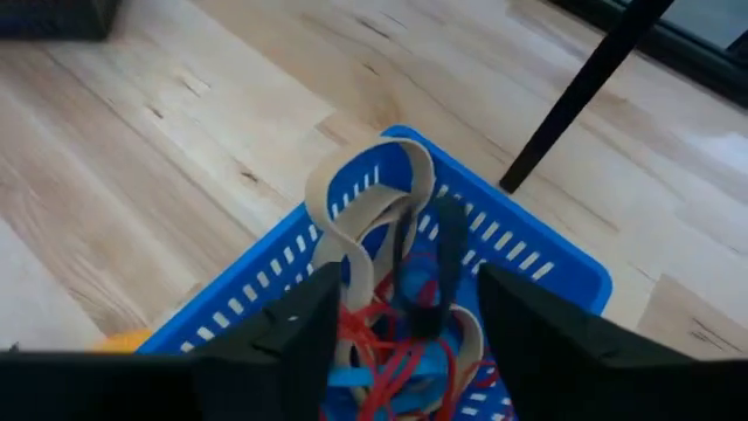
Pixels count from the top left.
tcp to the blue bin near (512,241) along the approach axis, how far
(A) 57 millimetres
(B) 92 millimetres
(C) 35 millimetres
(D) 149 millimetres
A

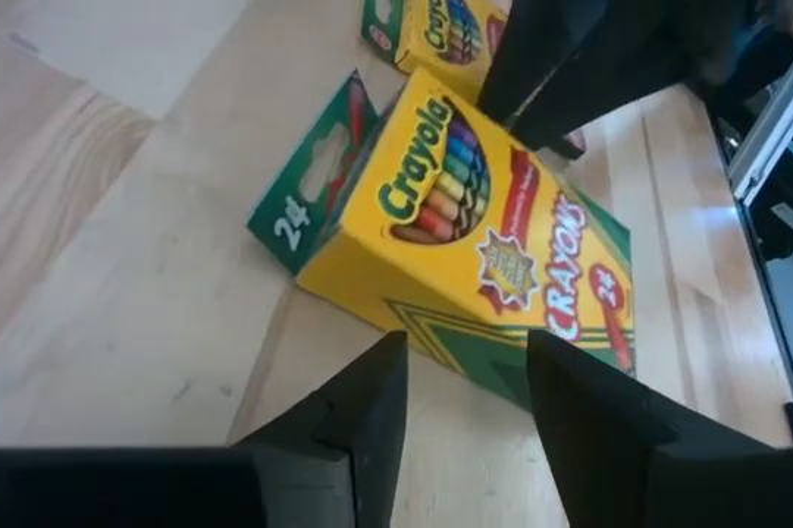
tcp to the yellow-and-green crayon box near (436,35) along the approach axis, how far
(A) 110 millimetres
(B) 458 millimetres
(C) 934 millimetres
(D) 224 millimetres
A

